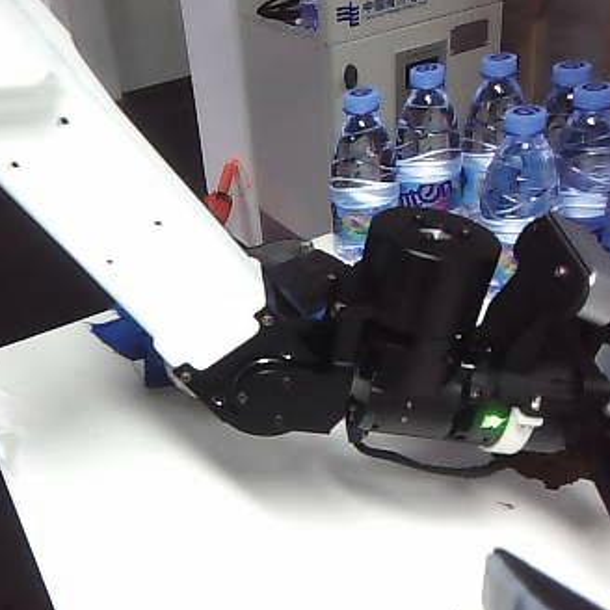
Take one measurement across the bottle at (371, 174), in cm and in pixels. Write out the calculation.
Actual size ≈ 6.1 cm
Edges: (331, 174), (395, 174)
Size in pixels = 395 − 331 = 64 px
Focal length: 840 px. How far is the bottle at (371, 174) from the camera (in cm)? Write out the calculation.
Distance = focal length × actual size ÷ size in pixels = 840 × 6.1 ÷ 64 = 80.1 cm
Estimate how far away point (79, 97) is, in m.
0.378
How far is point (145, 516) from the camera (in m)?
0.595
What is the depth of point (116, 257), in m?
0.415
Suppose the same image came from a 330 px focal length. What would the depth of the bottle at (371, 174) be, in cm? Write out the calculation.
Distance = focal length × actual size ÷ size in pixels = 330 × 6.1 ÷ 64 = 31.5 cm
